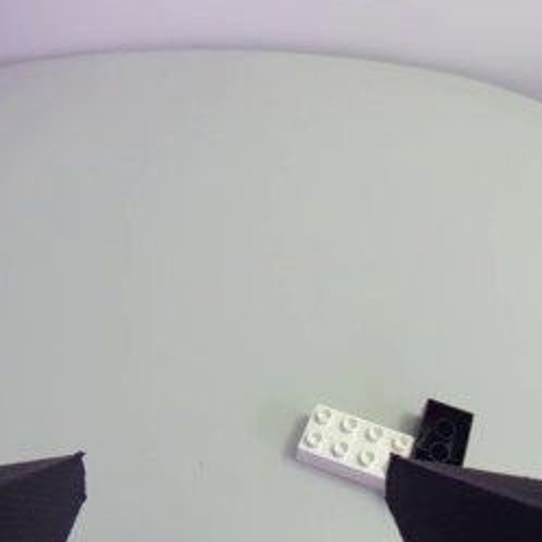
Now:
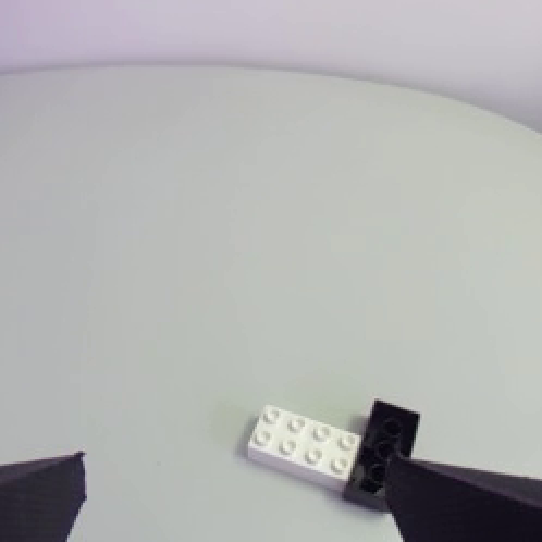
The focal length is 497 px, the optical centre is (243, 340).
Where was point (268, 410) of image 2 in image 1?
[319, 409]
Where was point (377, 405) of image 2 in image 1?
[430, 405]
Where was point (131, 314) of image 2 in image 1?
[172, 307]
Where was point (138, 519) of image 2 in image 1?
[182, 523]
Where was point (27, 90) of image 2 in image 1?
[55, 77]
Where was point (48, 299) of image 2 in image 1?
[85, 291]
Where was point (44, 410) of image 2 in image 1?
[82, 408]
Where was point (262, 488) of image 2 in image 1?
[311, 490]
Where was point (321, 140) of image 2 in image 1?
[361, 126]
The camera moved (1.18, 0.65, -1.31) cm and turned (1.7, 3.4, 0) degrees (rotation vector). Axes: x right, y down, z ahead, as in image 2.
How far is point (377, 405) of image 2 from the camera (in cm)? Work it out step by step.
In image 1: (430, 405)
Lens distortion: too large to triangulate
Depth by eye ≈ 29.9 cm
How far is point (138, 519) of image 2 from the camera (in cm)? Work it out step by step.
In image 1: (182, 523)
Lens distortion: too large to triangulate
Depth by eye ≈ 27.6 cm
